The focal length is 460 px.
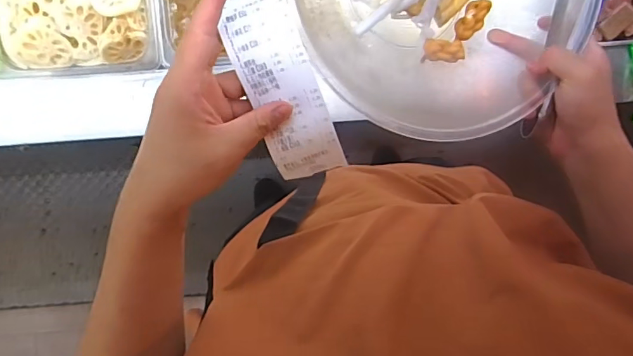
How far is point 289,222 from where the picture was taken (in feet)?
1.623

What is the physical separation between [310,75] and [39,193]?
5.206ft

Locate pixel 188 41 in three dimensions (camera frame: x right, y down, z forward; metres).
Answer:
(-0.087, -0.093, 0.318)

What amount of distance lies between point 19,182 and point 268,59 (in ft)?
5.265

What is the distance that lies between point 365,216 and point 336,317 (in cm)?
12.9

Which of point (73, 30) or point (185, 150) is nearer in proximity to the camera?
point (185, 150)

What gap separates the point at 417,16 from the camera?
1.511 ft

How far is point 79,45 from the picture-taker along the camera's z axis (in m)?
0.756

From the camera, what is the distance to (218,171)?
1.117ft

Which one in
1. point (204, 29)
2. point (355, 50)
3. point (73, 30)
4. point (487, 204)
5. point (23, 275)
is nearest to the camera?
point (204, 29)

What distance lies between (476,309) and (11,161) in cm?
173.2

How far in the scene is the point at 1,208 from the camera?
1.657 metres

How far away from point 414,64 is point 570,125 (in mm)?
168

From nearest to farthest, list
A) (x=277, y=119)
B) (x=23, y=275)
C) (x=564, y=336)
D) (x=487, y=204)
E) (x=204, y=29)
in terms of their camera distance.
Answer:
(x=564, y=336) < (x=204, y=29) < (x=277, y=119) < (x=487, y=204) < (x=23, y=275)

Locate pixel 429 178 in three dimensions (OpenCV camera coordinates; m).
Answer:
(0.155, 0.000, 0.621)

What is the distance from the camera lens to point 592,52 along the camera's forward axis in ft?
1.340

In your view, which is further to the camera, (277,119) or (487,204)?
(487,204)

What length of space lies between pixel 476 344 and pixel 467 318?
0.022m

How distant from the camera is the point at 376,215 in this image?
42.4 centimetres

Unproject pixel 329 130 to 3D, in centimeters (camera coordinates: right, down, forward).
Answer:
(1.1, -3.8, 37.1)

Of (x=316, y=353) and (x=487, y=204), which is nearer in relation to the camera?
(x=316, y=353)

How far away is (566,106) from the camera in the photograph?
1.340ft

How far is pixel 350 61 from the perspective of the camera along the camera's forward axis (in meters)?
0.459
